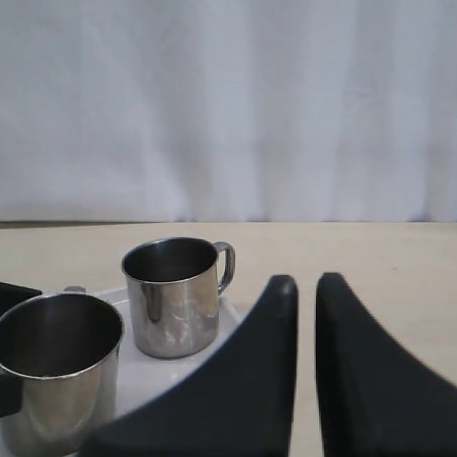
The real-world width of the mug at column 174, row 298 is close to 8 cm.
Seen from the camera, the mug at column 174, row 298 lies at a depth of 42 cm.
